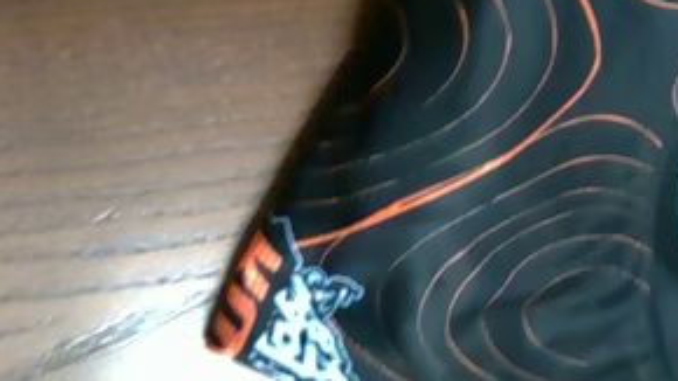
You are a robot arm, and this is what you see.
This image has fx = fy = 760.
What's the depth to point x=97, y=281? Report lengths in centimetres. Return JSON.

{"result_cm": 21.0}

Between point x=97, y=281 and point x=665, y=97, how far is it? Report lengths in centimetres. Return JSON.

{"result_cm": 17.0}

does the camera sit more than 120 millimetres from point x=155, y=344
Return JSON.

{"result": true}

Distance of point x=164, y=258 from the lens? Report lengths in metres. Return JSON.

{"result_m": 0.213}

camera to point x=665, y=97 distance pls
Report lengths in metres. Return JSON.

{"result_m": 0.219}

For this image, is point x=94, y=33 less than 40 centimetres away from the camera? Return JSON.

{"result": true}

